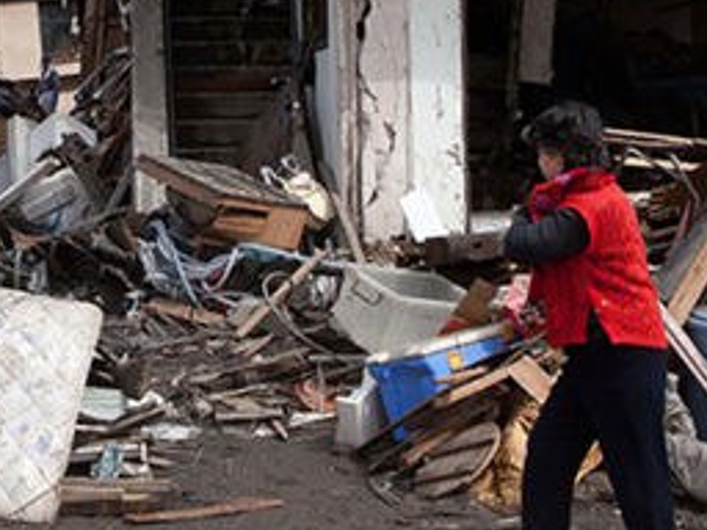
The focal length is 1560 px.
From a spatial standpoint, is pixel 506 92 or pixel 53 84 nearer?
pixel 506 92

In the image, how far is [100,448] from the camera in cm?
759

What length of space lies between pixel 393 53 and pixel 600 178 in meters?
5.50

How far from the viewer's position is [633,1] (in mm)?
14615

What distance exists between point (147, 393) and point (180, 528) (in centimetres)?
172

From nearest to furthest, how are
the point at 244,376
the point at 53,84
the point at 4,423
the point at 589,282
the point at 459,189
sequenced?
the point at 589,282 → the point at 4,423 → the point at 244,376 → the point at 459,189 → the point at 53,84

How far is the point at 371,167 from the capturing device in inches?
441

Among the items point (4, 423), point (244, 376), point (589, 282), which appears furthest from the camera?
point (244, 376)

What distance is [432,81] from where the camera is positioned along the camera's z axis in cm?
1119

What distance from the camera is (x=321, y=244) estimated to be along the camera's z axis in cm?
1134

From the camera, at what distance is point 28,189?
12.0 meters

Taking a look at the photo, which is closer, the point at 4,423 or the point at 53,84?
the point at 4,423

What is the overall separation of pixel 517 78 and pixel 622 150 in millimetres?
2524

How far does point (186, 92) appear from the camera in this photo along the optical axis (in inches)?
557

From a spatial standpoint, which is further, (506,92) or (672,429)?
(506,92)

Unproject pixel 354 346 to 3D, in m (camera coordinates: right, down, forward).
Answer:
(0.01, 0.49, 9.42)

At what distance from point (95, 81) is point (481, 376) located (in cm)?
1228

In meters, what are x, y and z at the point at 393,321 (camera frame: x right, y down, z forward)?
(0.23, 0.32, 9.04)

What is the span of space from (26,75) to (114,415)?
30754 millimetres

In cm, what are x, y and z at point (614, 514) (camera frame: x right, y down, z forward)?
(118, 112, 713)

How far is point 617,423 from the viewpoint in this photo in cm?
571

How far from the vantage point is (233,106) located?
46.6 ft

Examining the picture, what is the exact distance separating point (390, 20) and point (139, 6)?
3.21 m
